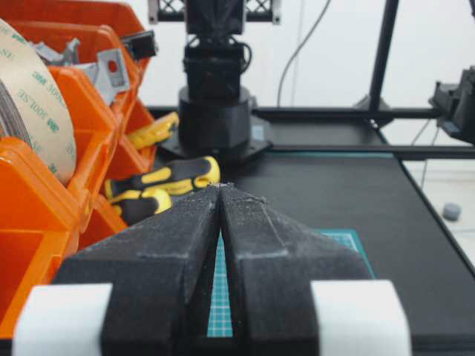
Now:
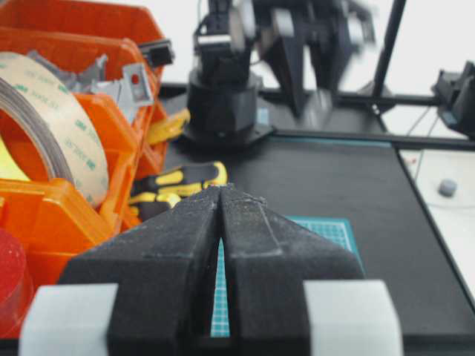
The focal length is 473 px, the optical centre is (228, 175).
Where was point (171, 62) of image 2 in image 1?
[155, 55]
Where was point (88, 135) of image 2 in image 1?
[49, 91]
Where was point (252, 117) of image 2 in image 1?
[247, 134]
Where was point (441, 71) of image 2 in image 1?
[438, 83]
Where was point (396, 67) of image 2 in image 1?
[389, 93]
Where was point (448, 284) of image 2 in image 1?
[470, 291]
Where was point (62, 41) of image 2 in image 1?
[34, 28]
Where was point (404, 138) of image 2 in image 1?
[408, 147]
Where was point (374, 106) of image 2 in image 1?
[372, 120]
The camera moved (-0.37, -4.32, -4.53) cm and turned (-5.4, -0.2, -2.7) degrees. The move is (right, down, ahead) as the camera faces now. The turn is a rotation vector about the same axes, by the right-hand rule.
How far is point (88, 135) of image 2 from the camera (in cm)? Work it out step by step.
Same point in image 1: (49, 91)
Lens distortion: small
Without the rotation = (49, 91) rotated by (5.4, 0.2, 2.7) degrees = (52, 36)
Disparity in y = 36 - 135 = -99 px
Pixels from centre = 36 - 175 = -139 px
Depth = (focal length * move down - pixels from centre * move ahead) / disparity = (473 * (-4.32) - (-139) * (-4.53)) / (-99) = (-2043.36 - 629.67) / (-99) = -2673.03 / (-99) = 27.0 cm
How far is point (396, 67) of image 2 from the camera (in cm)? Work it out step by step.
Same point in image 1: (389, 93)
Lens distortion: small
Without the rotation = (389, 93) rotated by (5.4, 0.2, 2.7) degrees = (399, 54)
Disparity in y = 54 - 67 = -13 px
Pixels from centre = 54 - 175 = -121 px
Depth = (focal length * move down - pixels from centre * move ahead) / disparity = (473 * (-4.32) - (-121) * (-4.53)) / (-13) = (-2043.36 - 548.13) / (-13) = -2591.49 / (-13) = 199.3 cm
